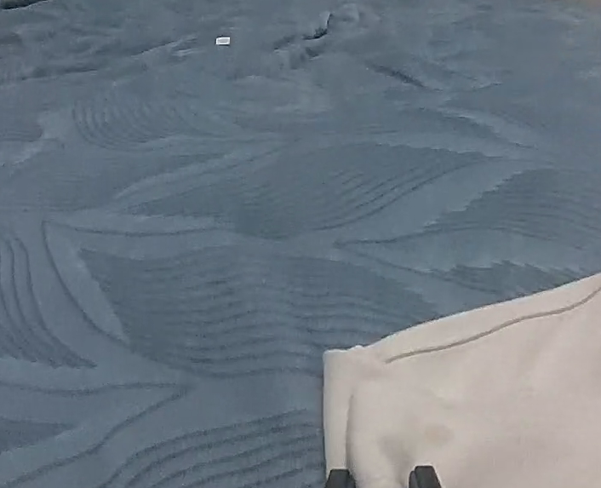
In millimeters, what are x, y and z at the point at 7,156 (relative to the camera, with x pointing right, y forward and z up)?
(-217, 432, 69)

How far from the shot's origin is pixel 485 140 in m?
0.388

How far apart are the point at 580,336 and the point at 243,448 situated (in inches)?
4.54

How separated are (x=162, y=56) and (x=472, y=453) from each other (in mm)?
587

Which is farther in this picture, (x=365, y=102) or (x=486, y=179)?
(x=365, y=102)

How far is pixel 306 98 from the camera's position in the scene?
48.8 cm

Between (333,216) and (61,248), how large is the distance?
0.137 meters

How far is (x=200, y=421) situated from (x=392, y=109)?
1.032 feet

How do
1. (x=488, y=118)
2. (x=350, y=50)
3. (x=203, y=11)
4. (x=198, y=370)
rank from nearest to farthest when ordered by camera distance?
1. (x=198, y=370)
2. (x=488, y=118)
3. (x=350, y=50)
4. (x=203, y=11)

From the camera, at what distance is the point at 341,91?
1.653ft

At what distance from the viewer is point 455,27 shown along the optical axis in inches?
28.96

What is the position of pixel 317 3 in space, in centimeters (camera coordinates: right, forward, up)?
(1.7, 88.2, 35.0)

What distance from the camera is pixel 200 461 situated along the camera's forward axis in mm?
181

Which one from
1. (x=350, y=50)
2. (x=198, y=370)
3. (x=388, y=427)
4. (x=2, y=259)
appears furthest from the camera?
(x=350, y=50)

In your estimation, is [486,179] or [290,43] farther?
[290,43]

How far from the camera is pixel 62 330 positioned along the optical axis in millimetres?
247

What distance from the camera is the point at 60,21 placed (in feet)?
2.893

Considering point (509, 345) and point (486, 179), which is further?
point (486, 179)

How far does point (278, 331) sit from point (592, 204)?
17.8 cm

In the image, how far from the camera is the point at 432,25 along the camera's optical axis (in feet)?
2.423

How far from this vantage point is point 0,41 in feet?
2.664

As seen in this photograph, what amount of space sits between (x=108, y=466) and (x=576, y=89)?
18.61 inches

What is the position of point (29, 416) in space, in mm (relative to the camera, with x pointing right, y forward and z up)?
(-96, 203, -57)
